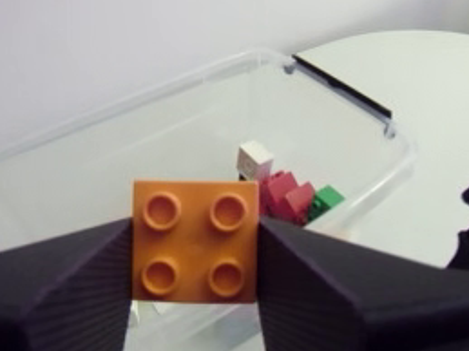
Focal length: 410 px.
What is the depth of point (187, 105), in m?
0.351
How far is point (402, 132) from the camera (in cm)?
26.5
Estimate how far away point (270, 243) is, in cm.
8.5
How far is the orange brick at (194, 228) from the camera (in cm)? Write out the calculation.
True size ≈ 3.0 cm
Edges: (194, 181), (194, 303)
Size in the image = 303 - 181 = 122 px
Depth = focal length * true size / size in the image = 410 * 3.0 / 122 = 10.1 cm
